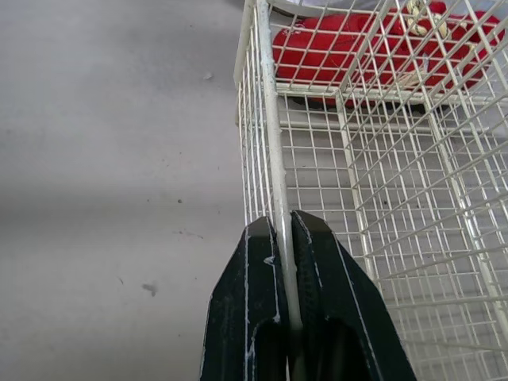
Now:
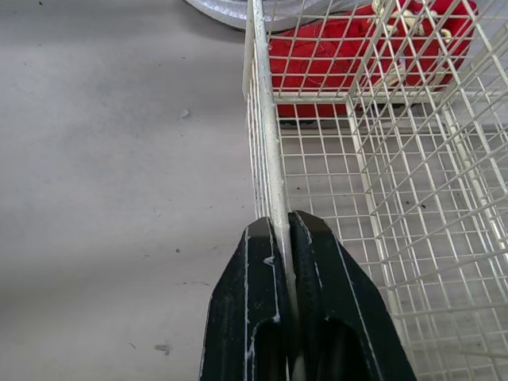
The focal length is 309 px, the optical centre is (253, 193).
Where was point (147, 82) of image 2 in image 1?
[176, 40]
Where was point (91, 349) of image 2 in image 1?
[81, 277]
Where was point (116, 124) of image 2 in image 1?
[139, 72]
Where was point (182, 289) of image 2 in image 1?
[178, 238]
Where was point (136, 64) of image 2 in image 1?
[168, 20]
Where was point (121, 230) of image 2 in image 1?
[127, 172]
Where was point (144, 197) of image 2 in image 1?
[155, 145]
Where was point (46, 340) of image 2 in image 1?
[38, 261]
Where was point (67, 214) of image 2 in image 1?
[77, 147]
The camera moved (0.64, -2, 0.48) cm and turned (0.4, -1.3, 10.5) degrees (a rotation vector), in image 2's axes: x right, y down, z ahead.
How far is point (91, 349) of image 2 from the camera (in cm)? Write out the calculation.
Same point in image 1: (81, 277)
Lens distortion: small
With the camera's turn undone = (81, 277) rotated by (-0.4, 1.3, -10.5) degrees = (108, 307)
Disparity in y = 307 - 349 = -42 px
Pixels from centre = 307 - 193 = 114 px
Depth = (focal length × move down - pixels from centre × move ahead) / disparity = (309 × (-2) - 114 × 0.48) / (-42) = (-618 - 54.72) / (-42) = -672.72 / (-42) = 16.0 cm
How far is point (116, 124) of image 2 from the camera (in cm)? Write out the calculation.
Same point in image 1: (139, 72)
Lens distortion: small
With the camera's turn undone = (139, 72) rotated by (-0.4, 1.3, -10.5) degrees = (127, 97)
Disparity in y = 97 - 124 = -27 px
Pixels from centre = 97 - 193 = -96 px
Depth = (focal length × move down - pixels from centre × move ahead) / disparity = (309 × (-2) - (-96) × 0.48) / (-27) = (-618 - (-46.08)) / (-27) = -571.92 / (-27) = 21.2 cm
